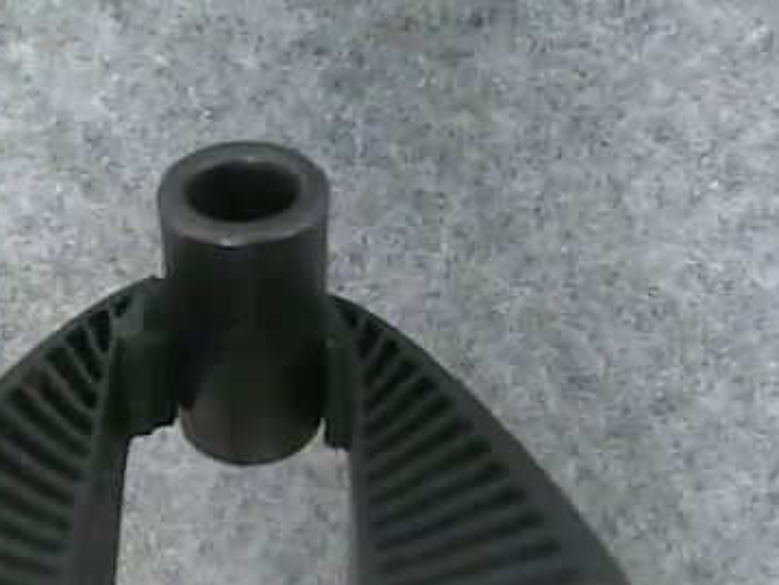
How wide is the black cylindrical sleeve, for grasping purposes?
Just about 1.9 centimeters.
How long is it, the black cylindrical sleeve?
My estimate is 4.2 centimeters.
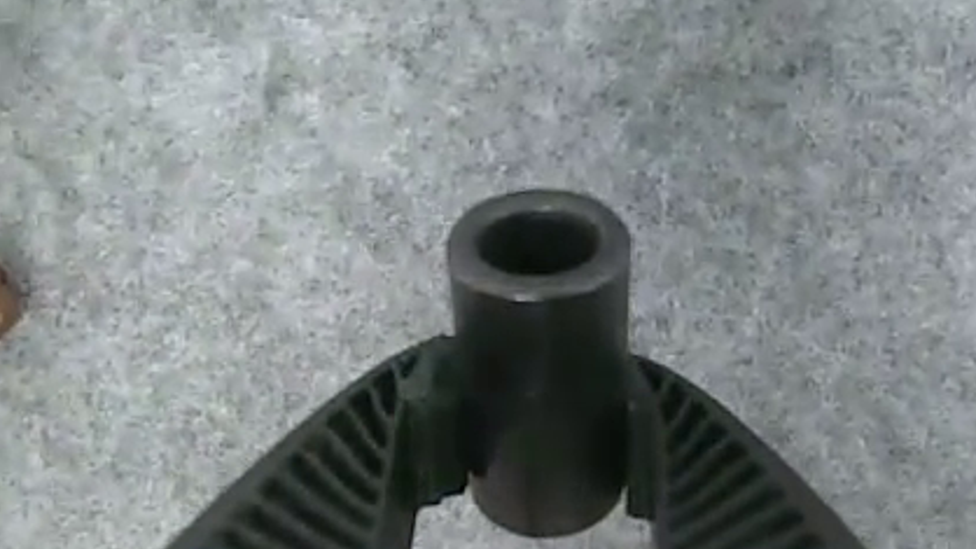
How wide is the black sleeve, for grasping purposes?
Just about 1.9 centimeters.
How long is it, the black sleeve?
My estimate is 4.2 centimeters.
